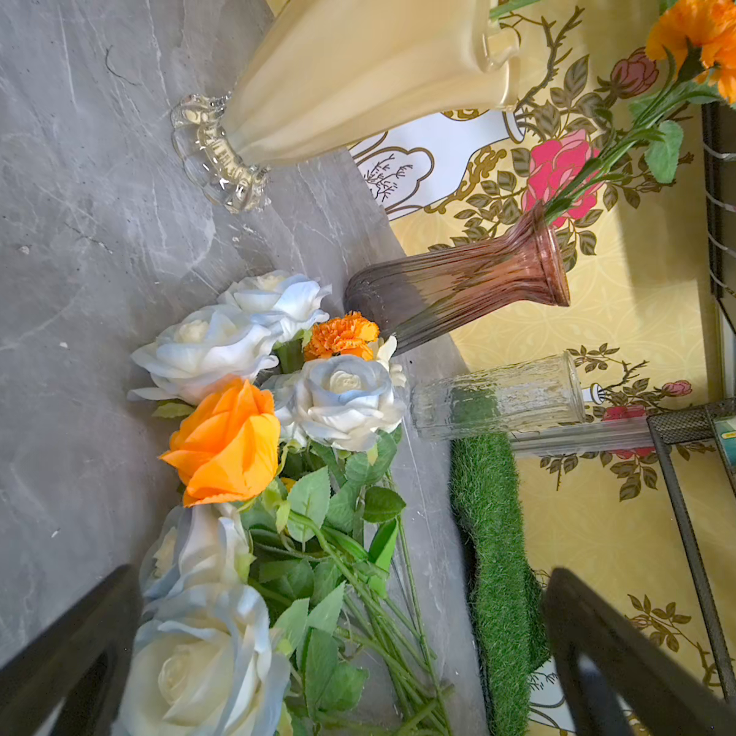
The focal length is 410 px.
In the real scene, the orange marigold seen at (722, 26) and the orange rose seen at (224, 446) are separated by 37.4 cm, point to point.
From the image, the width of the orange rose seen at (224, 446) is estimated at 5.6 cm.
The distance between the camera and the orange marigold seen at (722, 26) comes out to 24.9 cm.
